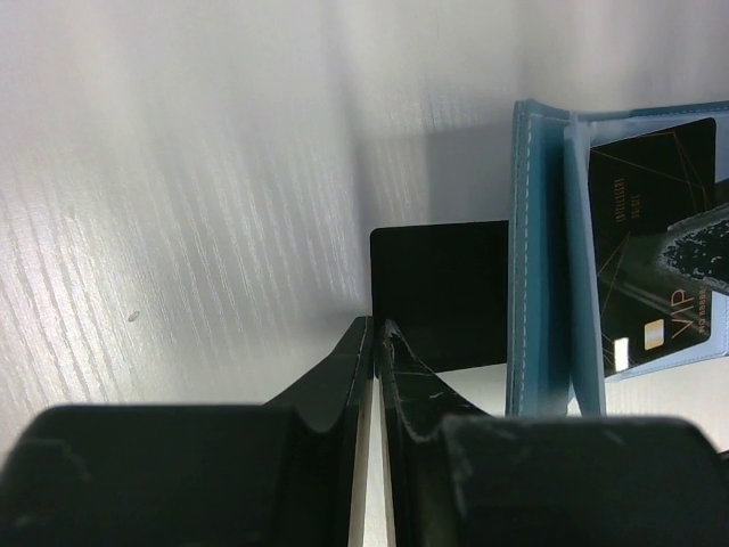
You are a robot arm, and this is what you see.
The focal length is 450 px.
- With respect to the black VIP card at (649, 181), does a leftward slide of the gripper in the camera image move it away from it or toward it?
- Away from it
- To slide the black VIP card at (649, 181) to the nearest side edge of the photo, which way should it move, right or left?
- Right
